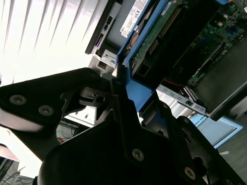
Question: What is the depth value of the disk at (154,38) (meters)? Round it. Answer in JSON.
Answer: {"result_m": 0.12}

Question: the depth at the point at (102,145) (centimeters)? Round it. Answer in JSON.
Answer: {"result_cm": 7}

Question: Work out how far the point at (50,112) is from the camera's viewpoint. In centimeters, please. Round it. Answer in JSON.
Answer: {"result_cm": 7}

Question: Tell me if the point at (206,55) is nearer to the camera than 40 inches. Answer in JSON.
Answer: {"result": true}

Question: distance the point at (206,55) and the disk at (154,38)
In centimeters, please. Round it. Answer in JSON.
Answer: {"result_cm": 34}

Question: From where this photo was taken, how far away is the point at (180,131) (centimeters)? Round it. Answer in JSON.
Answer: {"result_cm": 9}

